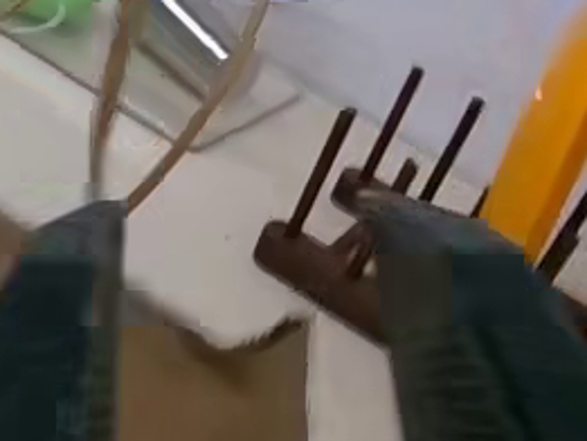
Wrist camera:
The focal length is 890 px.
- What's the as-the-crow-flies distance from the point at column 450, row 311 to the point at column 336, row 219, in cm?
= 44.9
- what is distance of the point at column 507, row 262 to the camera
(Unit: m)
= 0.083
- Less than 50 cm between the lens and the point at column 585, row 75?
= Yes
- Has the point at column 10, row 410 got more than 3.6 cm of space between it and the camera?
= Yes
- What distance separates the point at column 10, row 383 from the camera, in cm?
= 6.4
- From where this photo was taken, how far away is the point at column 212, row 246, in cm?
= 45.9
